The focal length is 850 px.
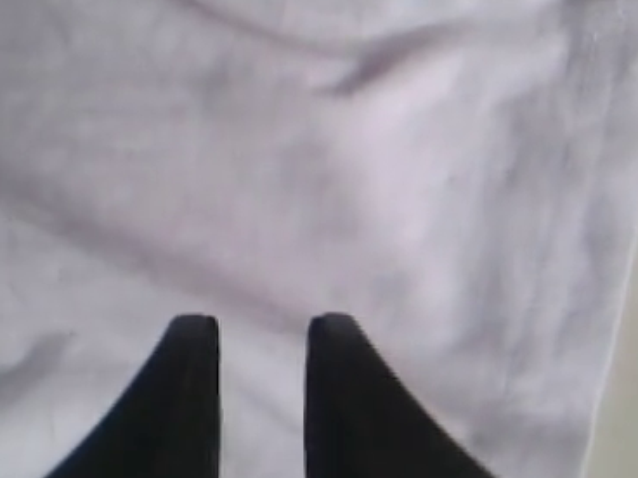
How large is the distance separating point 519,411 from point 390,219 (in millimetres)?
56

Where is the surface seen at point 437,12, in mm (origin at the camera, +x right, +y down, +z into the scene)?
(32, -61, 229)

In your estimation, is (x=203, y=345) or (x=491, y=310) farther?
(x=491, y=310)

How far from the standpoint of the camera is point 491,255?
8.76 inches

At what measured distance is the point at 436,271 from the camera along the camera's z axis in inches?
8.86

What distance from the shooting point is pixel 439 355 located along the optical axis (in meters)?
0.223

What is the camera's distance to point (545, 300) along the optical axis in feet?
0.719

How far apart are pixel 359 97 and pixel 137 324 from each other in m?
0.088

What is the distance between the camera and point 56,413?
9.54 inches

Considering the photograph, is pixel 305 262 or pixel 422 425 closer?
pixel 422 425

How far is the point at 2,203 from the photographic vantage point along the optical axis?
252 millimetres

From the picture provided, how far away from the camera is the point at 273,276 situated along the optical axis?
23.3cm

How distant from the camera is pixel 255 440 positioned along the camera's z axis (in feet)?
0.757

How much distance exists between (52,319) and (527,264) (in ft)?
0.432

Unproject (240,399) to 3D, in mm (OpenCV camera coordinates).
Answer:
(-21, 42, 232)

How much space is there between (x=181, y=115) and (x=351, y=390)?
16.1 cm

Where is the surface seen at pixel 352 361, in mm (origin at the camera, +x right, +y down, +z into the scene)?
(4, 14, 103)

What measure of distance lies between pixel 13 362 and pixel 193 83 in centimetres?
9.5

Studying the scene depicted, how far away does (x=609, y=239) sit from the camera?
0.713 ft

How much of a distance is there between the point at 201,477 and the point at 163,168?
155 mm
